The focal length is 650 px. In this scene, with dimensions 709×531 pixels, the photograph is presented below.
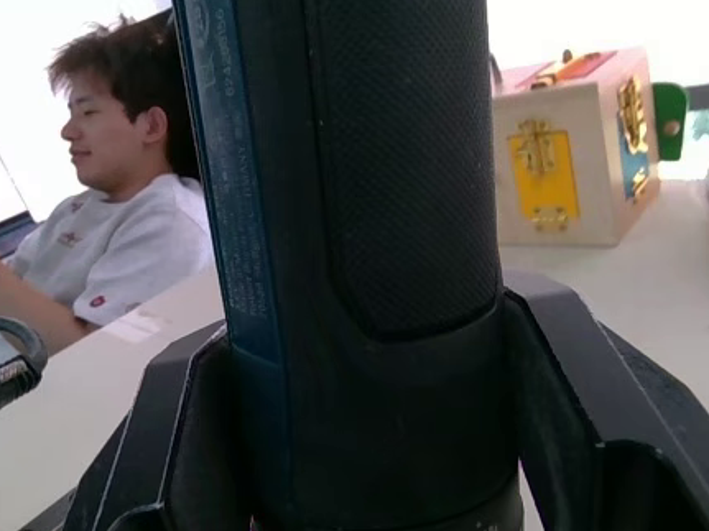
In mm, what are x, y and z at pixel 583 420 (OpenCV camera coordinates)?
(22, 15, 63)

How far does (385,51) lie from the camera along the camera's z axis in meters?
0.065

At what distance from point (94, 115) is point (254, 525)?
3.306ft

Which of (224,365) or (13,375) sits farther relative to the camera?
(13,375)

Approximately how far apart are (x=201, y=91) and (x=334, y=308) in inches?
1.12

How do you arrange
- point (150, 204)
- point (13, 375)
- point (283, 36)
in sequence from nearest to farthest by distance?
1. point (283, 36)
2. point (13, 375)
3. point (150, 204)

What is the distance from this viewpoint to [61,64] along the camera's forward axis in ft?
3.222

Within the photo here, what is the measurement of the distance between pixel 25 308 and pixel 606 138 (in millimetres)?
738

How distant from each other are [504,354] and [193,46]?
0.053 m

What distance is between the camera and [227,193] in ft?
0.240

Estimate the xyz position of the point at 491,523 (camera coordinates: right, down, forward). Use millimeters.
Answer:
(18, 34, 85)

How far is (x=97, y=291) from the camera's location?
86.6 cm

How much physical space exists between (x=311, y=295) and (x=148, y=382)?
23 millimetres

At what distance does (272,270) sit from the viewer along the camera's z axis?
0.071m

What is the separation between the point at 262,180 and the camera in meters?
0.069

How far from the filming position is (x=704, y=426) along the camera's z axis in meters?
0.065

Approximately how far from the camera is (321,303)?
0.070 metres

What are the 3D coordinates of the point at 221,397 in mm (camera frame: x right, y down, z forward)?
(-17, 17, 81)

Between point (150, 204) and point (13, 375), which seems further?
point (150, 204)

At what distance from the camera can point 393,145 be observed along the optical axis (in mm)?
68

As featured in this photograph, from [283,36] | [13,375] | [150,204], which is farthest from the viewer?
[150,204]

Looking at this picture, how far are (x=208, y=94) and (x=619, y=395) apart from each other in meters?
0.053

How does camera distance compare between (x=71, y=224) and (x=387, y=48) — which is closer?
(x=387, y=48)
